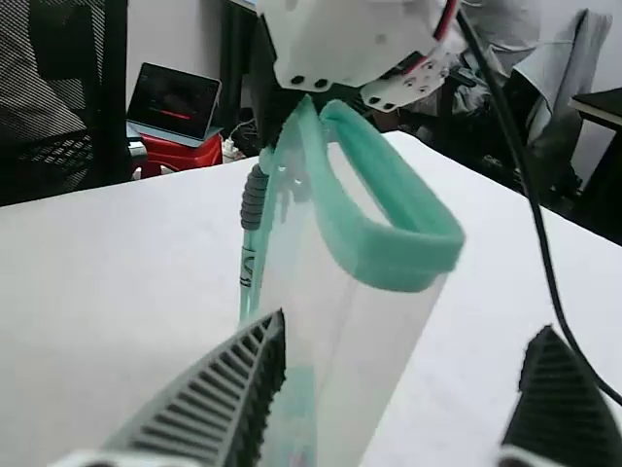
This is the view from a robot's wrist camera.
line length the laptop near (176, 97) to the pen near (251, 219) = 122.6 cm.
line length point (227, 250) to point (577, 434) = 35.3 cm.
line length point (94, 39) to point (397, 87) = 55.7 cm.
